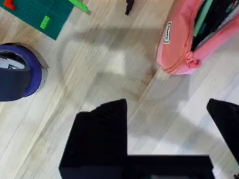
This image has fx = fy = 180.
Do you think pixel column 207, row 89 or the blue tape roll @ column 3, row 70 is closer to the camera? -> The blue tape roll @ column 3, row 70.
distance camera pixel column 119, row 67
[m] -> About 0.366 m.
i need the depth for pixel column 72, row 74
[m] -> About 0.371 m.
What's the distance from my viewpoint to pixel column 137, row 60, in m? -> About 0.363 m.
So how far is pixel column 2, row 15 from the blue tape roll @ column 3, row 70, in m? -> About 0.163 m.
